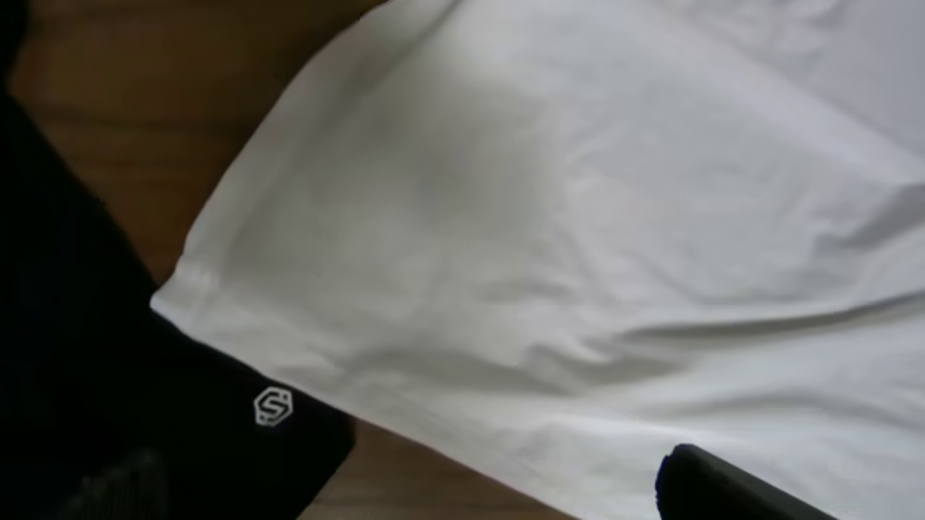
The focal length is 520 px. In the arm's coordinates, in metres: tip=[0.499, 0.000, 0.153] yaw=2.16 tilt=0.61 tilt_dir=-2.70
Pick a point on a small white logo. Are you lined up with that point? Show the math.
Small white logo: at (273, 403)
Going straight down, the gripper lands at: (377, 407)
Gap right in the image ≈ -0.048 m
Gap up in the image ≈ 0.002 m
Image right, in the arm's axes = (cos(yaw), sin(yaw)) = (cos(2.16), sin(2.16)) = (-0.556, 0.831)
Image up, in the arm's axes = (-sin(yaw), cos(yaw)) = (-0.831, -0.556)
Move = gap right × image right + gap up × image up = -0.048 × (-0.556, 0.831) + 0.002 × (-0.831, -0.556) = (0.025, -0.041) m
New position = tip + move = (0.499, 0.000) + (0.025, -0.041) = (0.524, -0.041) m
Distance to move = √(0.025² + (-0.041)²) = 0.048 m
Lined up (within 0.02 m)? 0.048 ≥ 0.02, so no
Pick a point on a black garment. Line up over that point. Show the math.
Black garment: at (52, 382)
Going straight down, the gripper lands at: (377, 407)
Gap right in the image ≈ -0.141 m
Gap up in the image ≈ 0.010 m
Image right, in the arm's axes = (cos(yaw), sin(yaw)) = (cos(2.16), sin(2.16)) = (-0.556, 0.831)
Image up, in the arm's axes = (-sin(yaw), cos(yaw)) = (-0.831, -0.556)
Move = gap right × image right + gap up × image up = -0.141 × (-0.556, 0.831) + 0.010 × (-0.831, -0.556) = (0.070, -0.123) m
New position = tip + move = (0.499, 0.000) + (0.070, -0.123) = (0.569, -0.123) m
Distance to move = √(0.070² + (-0.123)²) = 0.142 m
Lined up before the move (within 0.02 m)? 0.142 ≥ 0.02, so no
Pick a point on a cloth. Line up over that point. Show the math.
Cloth: at (556, 241)
Going straight down, the gripper lands at: (377, 407)
Gap right in the image ≈ 0.091 m
Gap up in the image ≈ 0.085 m
Image right, in the arm's axes = (cos(yaw), sin(yaw)) = (cos(2.16), sin(2.16)) = (-0.556, 0.831)
Image up, in the arm's axes = (-sin(yaw), cos(yaw)) = (-0.831, -0.556)
Move = gap right × image right + gap up × image up = 0.091 × (-0.556, 0.831) + 0.085 × (-0.831, -0.556) = (-0.121, 0.028) m
New position = tip + move = (0.499, 0.000) + (-0.121, 0.028) = (0.378, 0.028) m
Distance to move = √((-0.121)² + 0.028²) = 0.124 m
Lined up before the move (within 0.02 m)? 0.124 ≥ 0.02, so no
